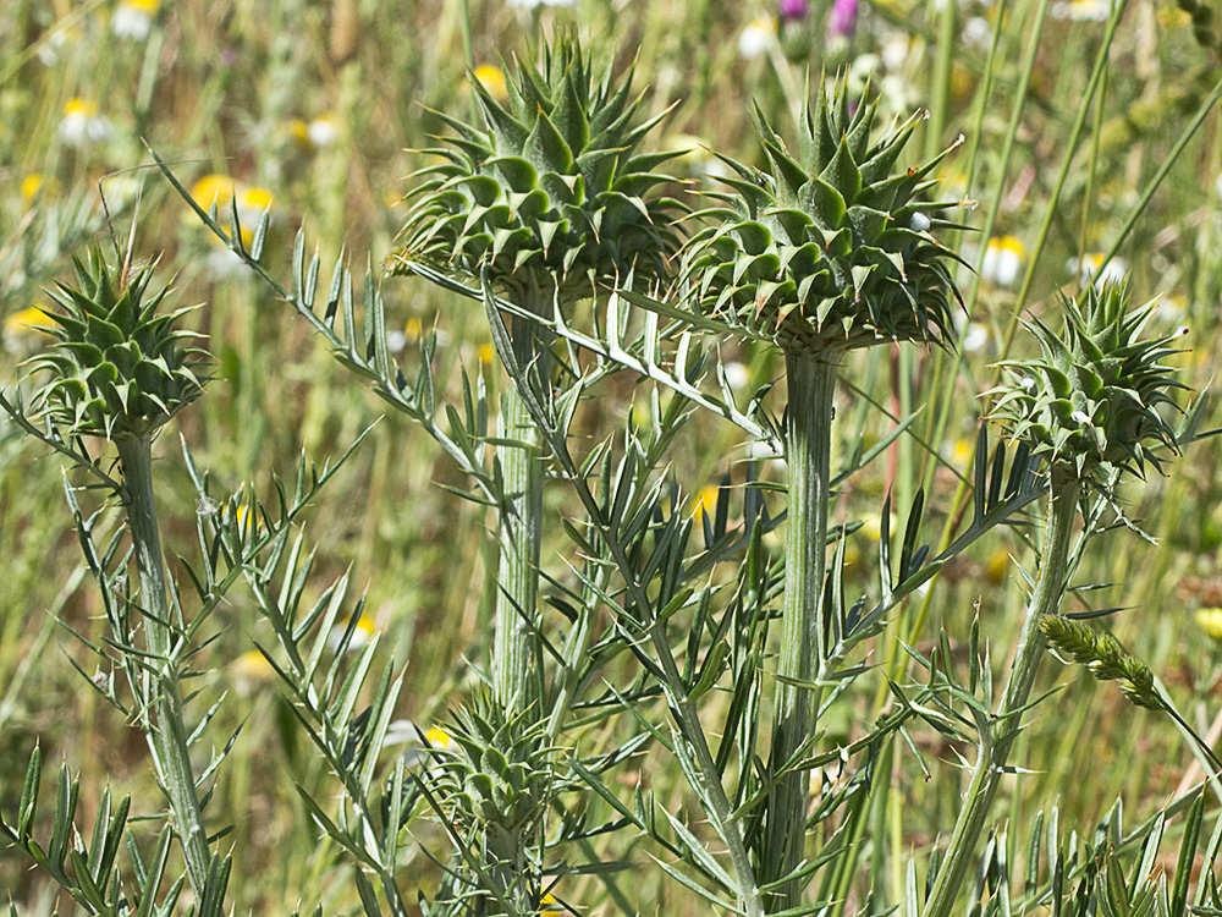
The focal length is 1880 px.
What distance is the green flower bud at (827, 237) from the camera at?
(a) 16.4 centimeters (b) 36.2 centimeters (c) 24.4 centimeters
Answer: b
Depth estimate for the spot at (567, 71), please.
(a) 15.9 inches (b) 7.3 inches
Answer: a
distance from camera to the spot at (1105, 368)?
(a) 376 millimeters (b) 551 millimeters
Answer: a
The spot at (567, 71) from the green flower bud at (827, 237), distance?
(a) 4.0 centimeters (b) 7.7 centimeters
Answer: b
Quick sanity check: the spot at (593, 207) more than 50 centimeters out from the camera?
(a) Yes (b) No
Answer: b
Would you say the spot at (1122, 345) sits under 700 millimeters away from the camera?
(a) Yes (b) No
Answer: a
